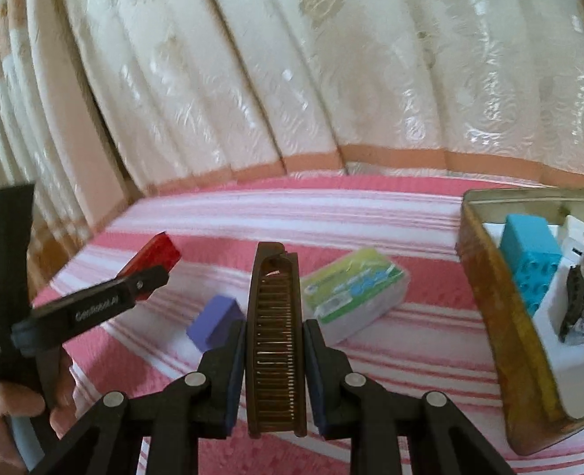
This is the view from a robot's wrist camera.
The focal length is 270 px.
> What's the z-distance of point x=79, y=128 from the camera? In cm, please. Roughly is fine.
42 cm, roughly.
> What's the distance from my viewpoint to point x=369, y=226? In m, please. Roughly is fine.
0.28 m, roughly.
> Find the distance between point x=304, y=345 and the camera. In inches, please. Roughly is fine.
Point x=304, y=345 sits about 4 in away.
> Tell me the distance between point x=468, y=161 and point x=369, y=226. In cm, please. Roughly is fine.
Approximately 20 cm.
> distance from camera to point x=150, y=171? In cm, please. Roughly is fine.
It's about 53 cm away.
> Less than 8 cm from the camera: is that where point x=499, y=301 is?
nope
